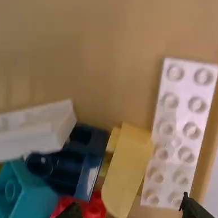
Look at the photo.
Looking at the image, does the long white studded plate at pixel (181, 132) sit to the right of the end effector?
yes
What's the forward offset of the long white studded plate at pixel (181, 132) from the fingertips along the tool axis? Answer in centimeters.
5.2
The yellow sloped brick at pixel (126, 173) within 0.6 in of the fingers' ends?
no
